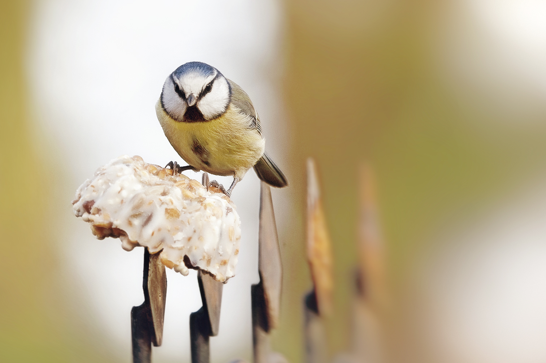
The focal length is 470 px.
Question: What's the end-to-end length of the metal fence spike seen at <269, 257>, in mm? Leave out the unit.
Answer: 84

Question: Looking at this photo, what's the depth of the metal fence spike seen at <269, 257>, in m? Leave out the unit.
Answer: 0.272

